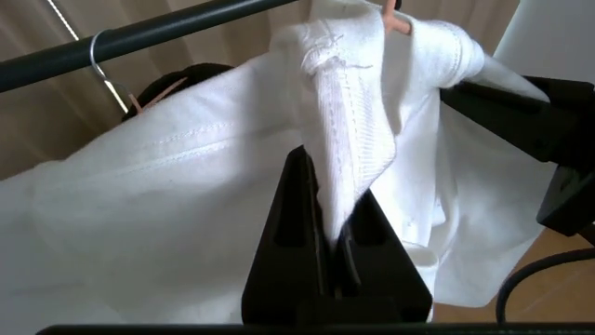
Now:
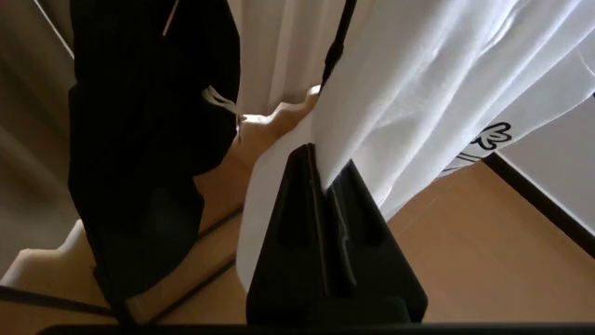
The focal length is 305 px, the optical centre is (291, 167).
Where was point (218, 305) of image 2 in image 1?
out of view
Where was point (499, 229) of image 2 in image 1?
out of view
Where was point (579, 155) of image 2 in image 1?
out of view
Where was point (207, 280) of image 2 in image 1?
out of view
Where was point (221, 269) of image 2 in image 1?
out of view
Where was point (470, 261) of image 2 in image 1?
out of view
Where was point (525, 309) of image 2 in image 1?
out of view
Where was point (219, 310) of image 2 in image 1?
out of view
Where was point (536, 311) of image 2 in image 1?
out of view
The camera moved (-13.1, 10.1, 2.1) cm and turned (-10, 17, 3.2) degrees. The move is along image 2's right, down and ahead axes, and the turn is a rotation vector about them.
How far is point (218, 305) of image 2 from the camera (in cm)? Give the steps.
Match in image 1: out of view, so can't triangulate
Depth by eye ≈ 108.2 cm
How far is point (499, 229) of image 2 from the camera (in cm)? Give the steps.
Match in image 1: out of view, so can't triangulate
Depth by eye ≈ 131.5 cm
